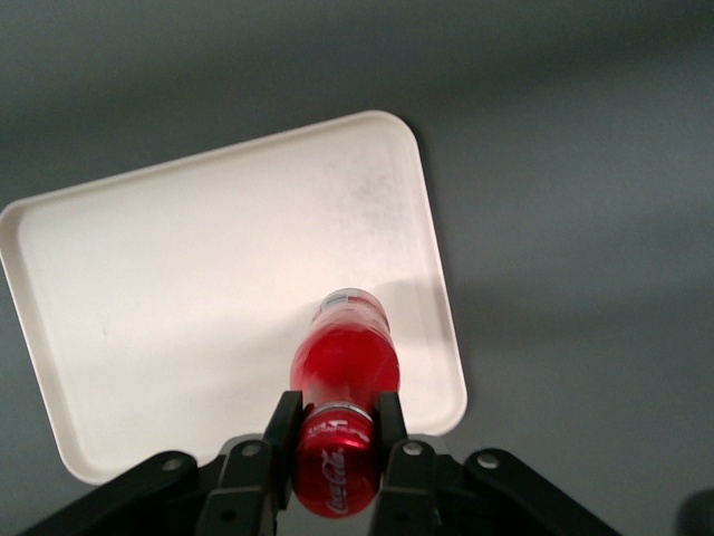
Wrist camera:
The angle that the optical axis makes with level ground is 81°.
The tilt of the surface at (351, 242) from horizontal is 1°.
